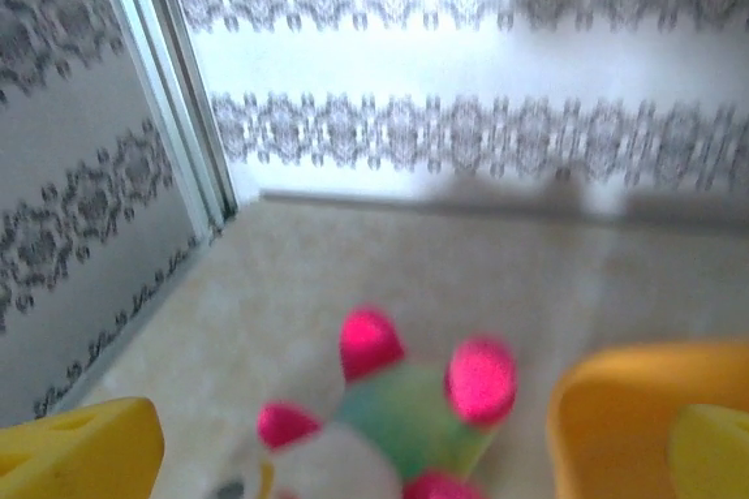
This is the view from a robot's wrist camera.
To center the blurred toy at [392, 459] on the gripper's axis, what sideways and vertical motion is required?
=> left: 9 mm; down: 118 mm
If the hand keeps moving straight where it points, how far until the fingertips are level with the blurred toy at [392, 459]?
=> 95 mm
